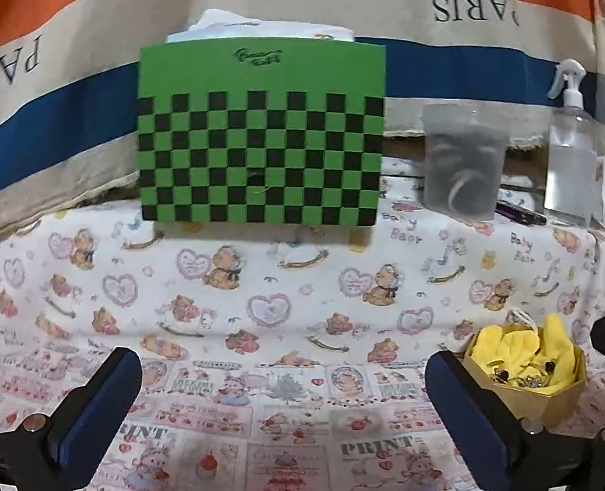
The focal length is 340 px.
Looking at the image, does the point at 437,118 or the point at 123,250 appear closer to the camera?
the point at 123,250

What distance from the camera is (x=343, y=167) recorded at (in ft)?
0.74

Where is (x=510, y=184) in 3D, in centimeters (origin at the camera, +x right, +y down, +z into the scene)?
(28.1, -8.2, 38.5)

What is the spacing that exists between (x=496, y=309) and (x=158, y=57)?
1.225 ft

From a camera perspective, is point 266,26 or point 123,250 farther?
point 123,250

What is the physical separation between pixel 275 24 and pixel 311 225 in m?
0.17

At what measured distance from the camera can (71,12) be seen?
0.18 meters

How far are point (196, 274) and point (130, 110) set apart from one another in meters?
0.16

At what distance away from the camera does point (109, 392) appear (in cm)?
7.7

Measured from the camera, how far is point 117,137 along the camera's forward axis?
0.26 m

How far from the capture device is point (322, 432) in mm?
219

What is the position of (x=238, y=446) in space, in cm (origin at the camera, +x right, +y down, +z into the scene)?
(-4.2, 13.8, 19.8)

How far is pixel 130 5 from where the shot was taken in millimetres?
211

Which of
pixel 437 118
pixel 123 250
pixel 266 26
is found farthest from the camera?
pixel 437 118

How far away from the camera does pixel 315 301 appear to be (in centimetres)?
27.7

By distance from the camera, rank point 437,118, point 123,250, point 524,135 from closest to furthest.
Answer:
point 123,250 < point 437,118 < point 524,135

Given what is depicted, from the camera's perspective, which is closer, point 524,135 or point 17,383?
point 17,383

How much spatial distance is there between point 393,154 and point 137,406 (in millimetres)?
369

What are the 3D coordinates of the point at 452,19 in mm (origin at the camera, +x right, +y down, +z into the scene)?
(179, -262, 298)

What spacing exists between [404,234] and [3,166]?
36.1 cm

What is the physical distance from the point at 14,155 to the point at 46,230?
0.08 meters

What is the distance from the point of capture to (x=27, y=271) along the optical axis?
249mm

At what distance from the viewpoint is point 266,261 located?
0.873 feet
